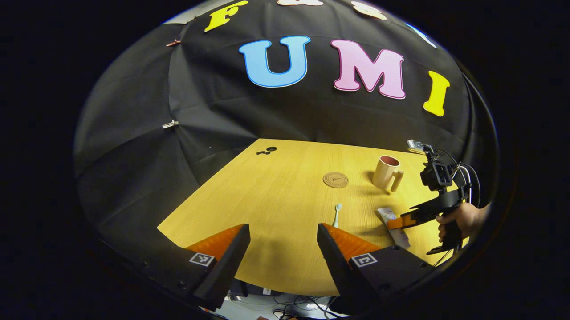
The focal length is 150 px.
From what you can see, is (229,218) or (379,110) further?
(379,110)

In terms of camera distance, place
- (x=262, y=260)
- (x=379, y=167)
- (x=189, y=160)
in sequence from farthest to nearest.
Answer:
(x=189, y=160), (x=379, y=167), (x=262, y=260)

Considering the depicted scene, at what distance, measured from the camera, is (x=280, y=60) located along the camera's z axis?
1.546 feet

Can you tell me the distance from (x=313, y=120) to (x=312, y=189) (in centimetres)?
41.0

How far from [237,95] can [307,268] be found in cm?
80.9

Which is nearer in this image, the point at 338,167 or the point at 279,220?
the point at 279,220

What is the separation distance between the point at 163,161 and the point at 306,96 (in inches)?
31.45

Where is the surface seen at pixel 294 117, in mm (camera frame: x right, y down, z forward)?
(48, -262, 674)

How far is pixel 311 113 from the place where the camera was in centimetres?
63.6

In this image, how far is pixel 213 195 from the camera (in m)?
0.411

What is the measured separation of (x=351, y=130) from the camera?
25.26 inches

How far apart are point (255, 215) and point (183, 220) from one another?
0.222m

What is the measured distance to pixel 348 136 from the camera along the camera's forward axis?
2.184ft

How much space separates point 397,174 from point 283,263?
40.5 cm

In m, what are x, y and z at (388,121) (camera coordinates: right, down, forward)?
(0.505, -0.234, 0.532)

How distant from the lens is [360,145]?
0.673 meters

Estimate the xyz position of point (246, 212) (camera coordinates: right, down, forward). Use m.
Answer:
(-0.103, 0.149, 0.351)

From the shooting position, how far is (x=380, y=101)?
48.9 cm

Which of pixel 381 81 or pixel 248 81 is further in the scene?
pixel 248 81

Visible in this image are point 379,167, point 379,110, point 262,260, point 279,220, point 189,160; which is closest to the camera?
point 262,260

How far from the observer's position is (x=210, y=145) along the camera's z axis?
0.733m

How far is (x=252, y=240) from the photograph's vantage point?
10.78 inches

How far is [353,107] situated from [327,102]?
4.95 inches
